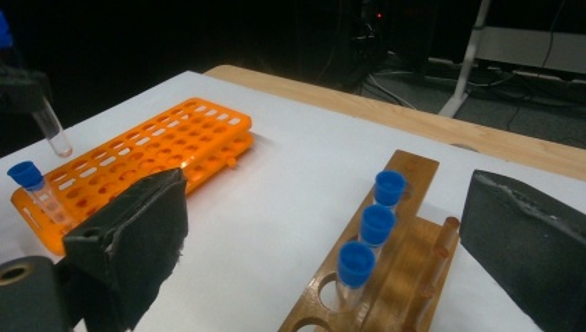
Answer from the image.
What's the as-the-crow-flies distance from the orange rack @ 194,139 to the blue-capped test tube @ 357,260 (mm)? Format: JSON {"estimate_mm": 275}
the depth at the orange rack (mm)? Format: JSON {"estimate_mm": 357}
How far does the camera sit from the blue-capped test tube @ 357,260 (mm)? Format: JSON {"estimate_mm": 136}
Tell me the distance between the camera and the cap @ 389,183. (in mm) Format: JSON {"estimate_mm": 171}
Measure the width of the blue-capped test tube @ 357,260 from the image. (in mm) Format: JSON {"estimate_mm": 14}
